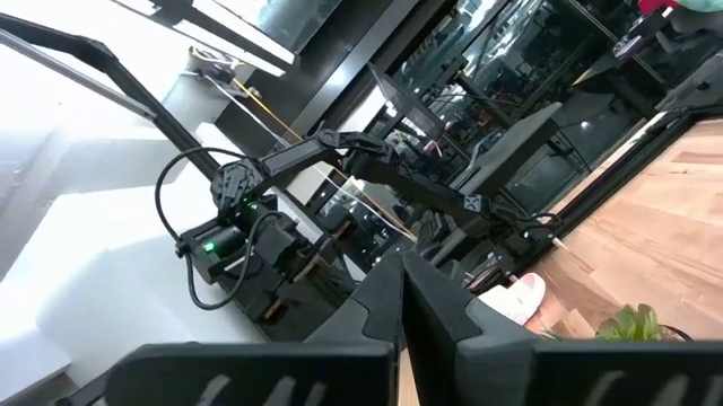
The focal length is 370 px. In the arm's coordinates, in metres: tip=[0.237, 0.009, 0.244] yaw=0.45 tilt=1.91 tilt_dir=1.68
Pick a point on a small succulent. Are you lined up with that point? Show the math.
Small succulent: pixel (630, 326)
Spot straight below the gripper: below the image
Gap right in the image ≈ 0.101 m
Gap up in the image ≈ 0.184 m
Image right, in the arm's axes = (cos(yaw), sin(yaw)) = (cos(0.45), sin(0.45)) = (0.900, 0.435)
Image up, in the arm's axes = (-sin(yaw), cos(yaw)) = (-0.435, 0.900)
Move = gap right * image right + gap up * image up = 0.101 * (0.900, 0.435) + 0.184 * (-0.435, 0.900) = (0.011, 0.210) m
Goal = tip + move = (0.237, 0.009) + (0.011, 0.210) = (0.248, 0.219) m
Length of the move = sqrt(0.011^2 + 0.210^2) = 0.210 m
Lined up (within 0.02 m)? 0.210 >= 0.02, so no
